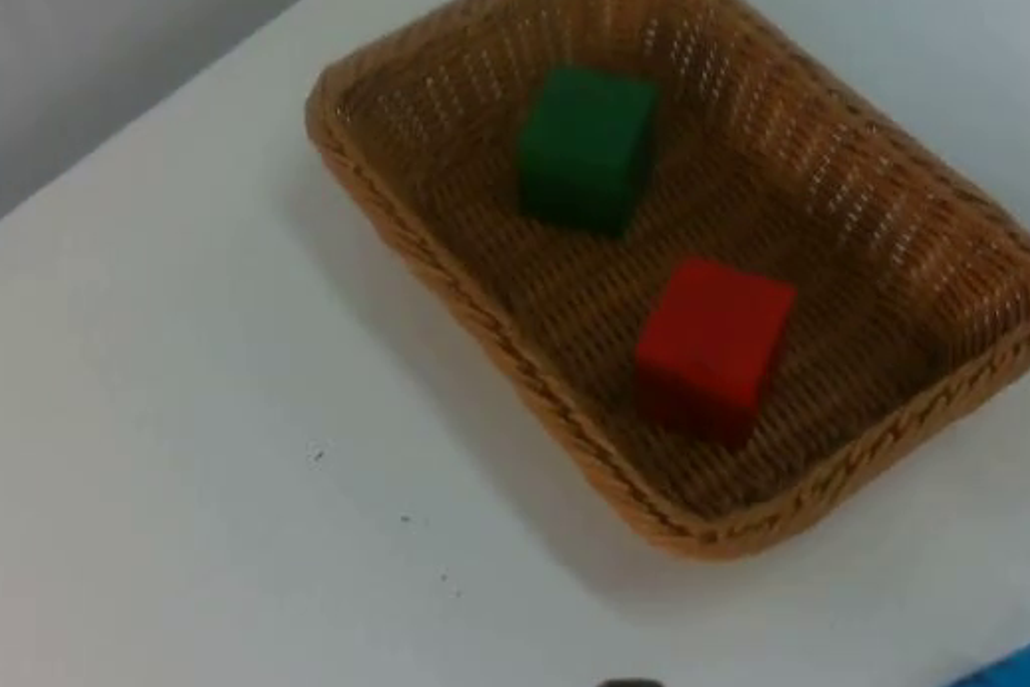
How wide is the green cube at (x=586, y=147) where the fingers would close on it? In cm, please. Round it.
That'd be about 6 cm.

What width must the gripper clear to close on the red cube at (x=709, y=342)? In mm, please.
Maybe 51 mm.

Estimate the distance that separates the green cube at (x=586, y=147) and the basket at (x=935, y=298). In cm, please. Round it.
Looks like 16 cm.

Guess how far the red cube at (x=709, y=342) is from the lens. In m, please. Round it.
Maybe 0.46 m.

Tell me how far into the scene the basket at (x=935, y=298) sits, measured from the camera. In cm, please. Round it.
It's roughly 51 cm from the lens.

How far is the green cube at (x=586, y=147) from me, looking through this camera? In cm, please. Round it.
52 cm.

